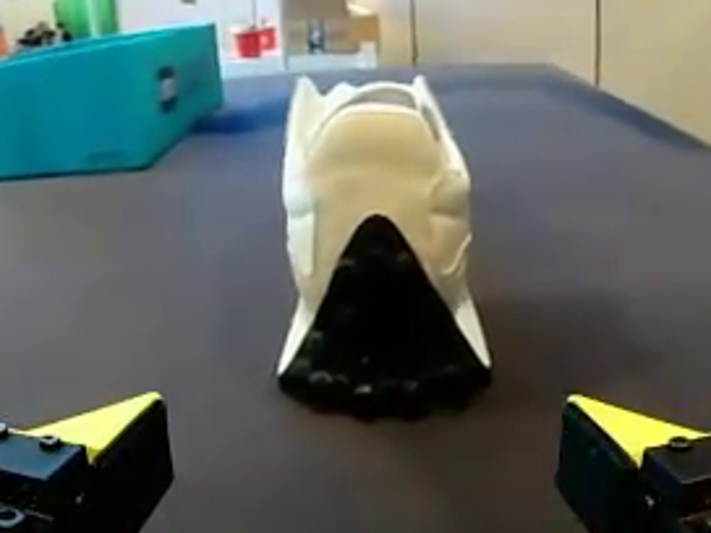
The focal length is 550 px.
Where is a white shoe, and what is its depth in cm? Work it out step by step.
Position in the image: (377, 184)
Edge pixels: (288, 240), (469, 240)
Size in the image = 469 - 288 = 181 px
Physical size ~ 7.1 cm
Depth = focal length * physical size / size in the image = 550 * 7.1 / 181 = 21.6 cm
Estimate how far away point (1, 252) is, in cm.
38.2
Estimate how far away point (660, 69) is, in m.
2.197
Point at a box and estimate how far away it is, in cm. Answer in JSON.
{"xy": [92, 105], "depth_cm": 54.5}
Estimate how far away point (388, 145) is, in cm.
19.9
